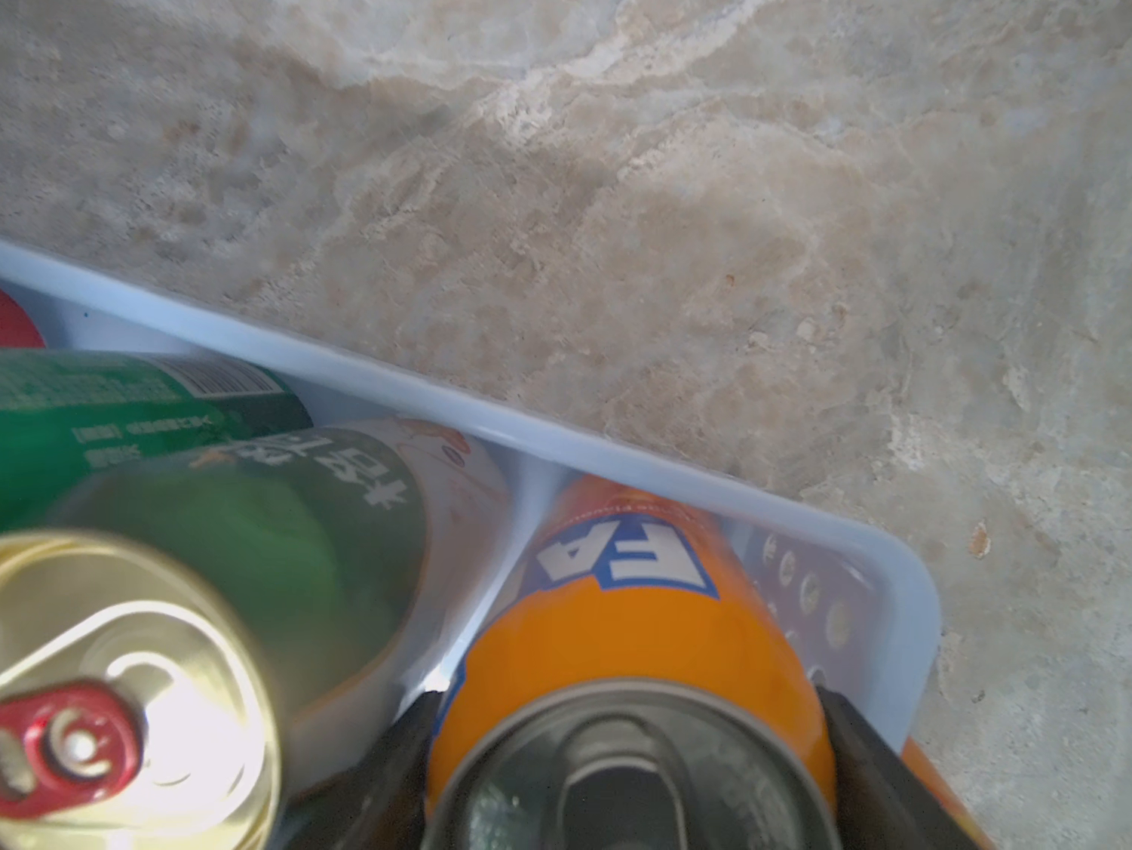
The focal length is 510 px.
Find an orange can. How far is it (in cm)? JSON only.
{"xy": [630, 669], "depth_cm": 6.5}
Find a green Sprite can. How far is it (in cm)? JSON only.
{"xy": [32, 417], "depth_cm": 9.3}
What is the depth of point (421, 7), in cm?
16.4
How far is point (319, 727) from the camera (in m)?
0.070
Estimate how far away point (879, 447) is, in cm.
17.5
